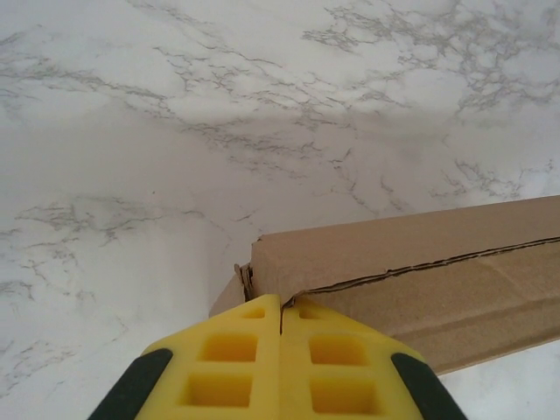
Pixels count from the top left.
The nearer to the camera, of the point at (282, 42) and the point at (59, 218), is the point at (59, 218).
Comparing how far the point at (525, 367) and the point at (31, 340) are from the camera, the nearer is the point at (31, 340).
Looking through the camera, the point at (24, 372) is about 22.1 centimetres away.
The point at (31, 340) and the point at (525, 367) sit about 41.4 centimetres from each other.
